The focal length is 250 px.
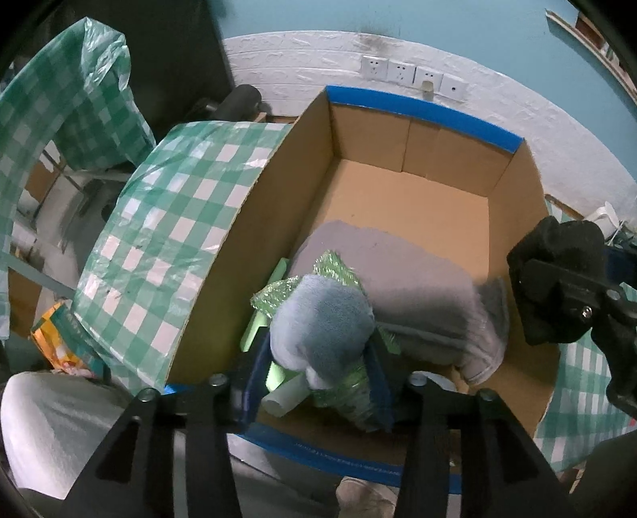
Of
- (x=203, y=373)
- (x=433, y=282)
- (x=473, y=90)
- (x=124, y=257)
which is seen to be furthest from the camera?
(x=473, y=90)

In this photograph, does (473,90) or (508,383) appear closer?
(508,383)

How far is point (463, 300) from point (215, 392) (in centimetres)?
17.8

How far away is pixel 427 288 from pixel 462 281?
3.2cm

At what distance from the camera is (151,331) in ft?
0.776

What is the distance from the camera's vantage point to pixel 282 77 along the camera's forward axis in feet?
2.352

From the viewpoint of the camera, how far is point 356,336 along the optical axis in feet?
0.316

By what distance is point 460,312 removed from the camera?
16.5 cm

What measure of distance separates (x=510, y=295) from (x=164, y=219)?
1.395 feet

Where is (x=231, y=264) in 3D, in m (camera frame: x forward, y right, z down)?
(0.162, -0.060, 0.003)

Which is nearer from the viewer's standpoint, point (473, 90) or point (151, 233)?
point (151, 233)

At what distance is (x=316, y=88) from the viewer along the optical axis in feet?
2.410

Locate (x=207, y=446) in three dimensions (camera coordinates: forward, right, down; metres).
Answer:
(0.044, -0.028, 0.047)

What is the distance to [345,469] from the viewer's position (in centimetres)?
8.7

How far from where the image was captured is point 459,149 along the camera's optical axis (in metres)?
0.225

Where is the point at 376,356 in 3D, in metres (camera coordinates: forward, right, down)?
(0.090, 0.023, 0.038)

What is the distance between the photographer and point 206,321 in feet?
0.478

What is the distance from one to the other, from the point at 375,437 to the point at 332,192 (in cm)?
26.5

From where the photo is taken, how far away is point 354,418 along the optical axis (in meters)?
0.156

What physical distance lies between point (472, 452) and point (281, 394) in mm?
140

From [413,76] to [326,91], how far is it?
60.0cm

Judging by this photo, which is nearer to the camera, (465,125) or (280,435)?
(280,435)

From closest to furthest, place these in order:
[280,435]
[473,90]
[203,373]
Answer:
[280,435] < [203,373] < [473,90]
